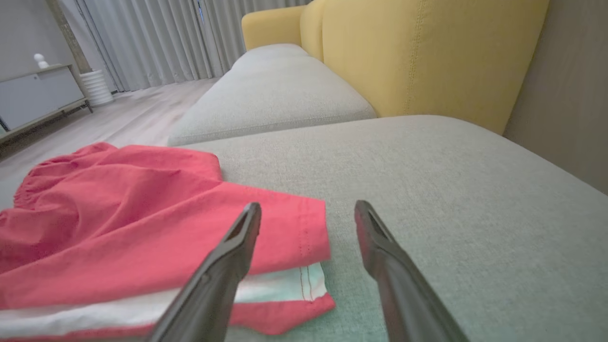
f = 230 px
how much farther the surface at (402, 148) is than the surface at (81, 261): 14.9 centimetres
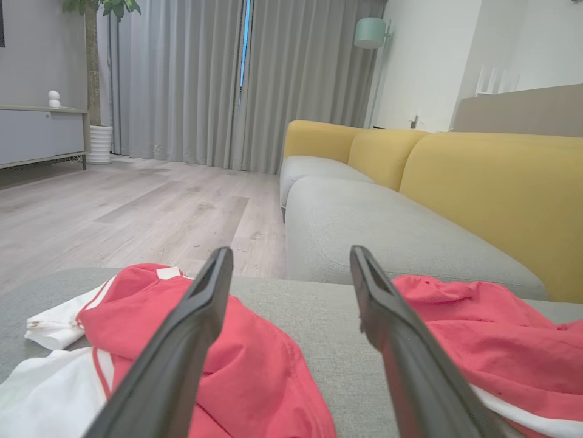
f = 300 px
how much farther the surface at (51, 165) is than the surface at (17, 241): 139.5 centimetres
